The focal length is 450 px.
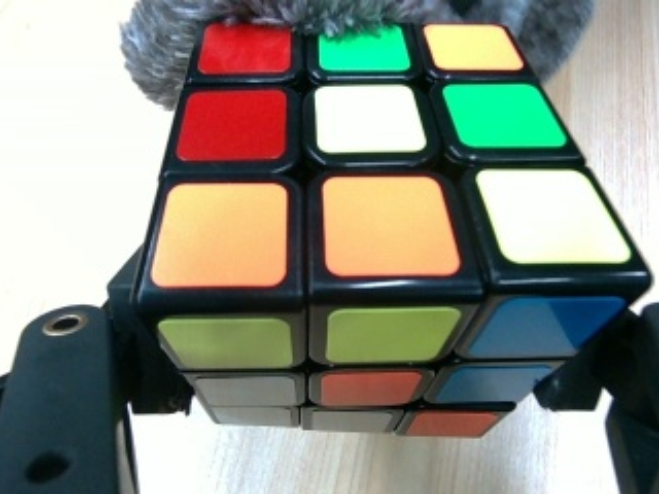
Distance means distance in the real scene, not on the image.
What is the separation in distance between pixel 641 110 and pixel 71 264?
0.254m

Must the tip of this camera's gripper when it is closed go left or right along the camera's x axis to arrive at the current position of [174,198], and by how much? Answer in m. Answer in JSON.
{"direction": "left", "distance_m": 0.026}

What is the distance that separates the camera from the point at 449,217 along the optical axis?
2.08 inches

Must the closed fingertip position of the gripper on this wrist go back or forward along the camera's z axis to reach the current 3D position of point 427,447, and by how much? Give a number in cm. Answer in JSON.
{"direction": "forward", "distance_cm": 3.0}

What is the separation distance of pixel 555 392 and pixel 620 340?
0.054 ft

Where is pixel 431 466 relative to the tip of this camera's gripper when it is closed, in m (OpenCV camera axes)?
(0.024, 0.066, 0.027)

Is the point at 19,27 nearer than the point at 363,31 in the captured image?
No

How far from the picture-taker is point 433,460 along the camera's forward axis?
0.139 m

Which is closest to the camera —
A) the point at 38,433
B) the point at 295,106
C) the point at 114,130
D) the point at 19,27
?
the point at 38,433

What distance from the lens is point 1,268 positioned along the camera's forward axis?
20.6cm

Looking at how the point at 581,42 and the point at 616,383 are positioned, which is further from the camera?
the point at 581,42

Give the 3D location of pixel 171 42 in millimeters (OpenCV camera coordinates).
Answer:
(-28, -36, 77)

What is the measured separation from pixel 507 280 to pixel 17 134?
28.9 centimetres

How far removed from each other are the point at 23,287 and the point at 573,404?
8.60 inches

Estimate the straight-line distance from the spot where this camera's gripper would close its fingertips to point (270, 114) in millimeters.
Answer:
56

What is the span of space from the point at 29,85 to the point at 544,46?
0.944ft

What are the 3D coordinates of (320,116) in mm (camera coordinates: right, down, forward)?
(-1, -18, 63)

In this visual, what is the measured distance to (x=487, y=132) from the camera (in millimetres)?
61

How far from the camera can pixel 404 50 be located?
0.232ft

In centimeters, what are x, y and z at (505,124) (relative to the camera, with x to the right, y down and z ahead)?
(2.4, -1.7, 6.1)

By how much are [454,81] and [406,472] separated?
0.393 feet

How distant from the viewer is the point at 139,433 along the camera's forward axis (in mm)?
159

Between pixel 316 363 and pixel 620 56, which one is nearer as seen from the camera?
pixel 316 363

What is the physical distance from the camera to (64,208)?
0.708 ft

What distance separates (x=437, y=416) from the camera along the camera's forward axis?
83mm

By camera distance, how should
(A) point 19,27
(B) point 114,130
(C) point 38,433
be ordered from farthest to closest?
1. (A) point 19,27
2. (B) point 114,130
3. (C) point 38,433

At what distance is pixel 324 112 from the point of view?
63 mm
